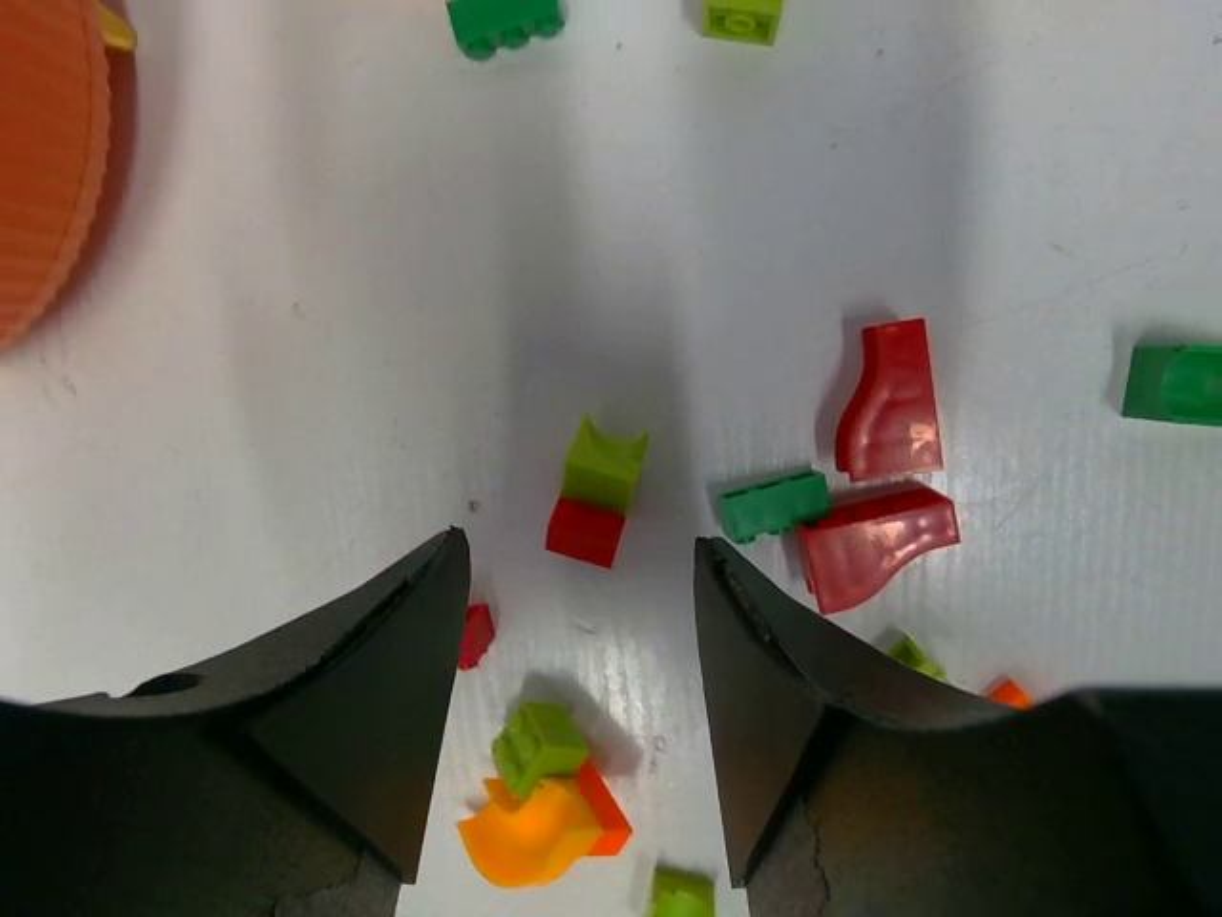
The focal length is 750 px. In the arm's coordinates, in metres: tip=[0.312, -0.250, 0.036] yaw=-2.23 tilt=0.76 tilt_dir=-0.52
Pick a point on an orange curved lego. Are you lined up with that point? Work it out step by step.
Orange curved lego: pixel (527, 841)
Going straight down, the gripper lands at: (594, 532)
Gap right in the image ≈ -0.013 m
Gap up in the image ≈ -0.071 m
Image right, in the arm's axes = (cos(yaw), sin(yaw)) = (cos(-2.23), sin(-2.23)) = (-0.612, -0.790)
Image up, in the arm's axes = (-sin(yaw), cos(yaw)) = (0.790, -0.612)
Move = gap right × image right + gap up × image up = -0.013 × (-0.612, -0.790) + (-0.071) × (0.790, -0.612) = (-0.048, 0.054) m
New position = tip + move = (0.312, -0.250) + (-0.048, 0.054) = (0.264, -0.196) m
Length of the move = √((-0.048)² + 0.054²) = 0.072 m
Lined up (within 0.02 m)? 0.072 ≥ 0.02, so no
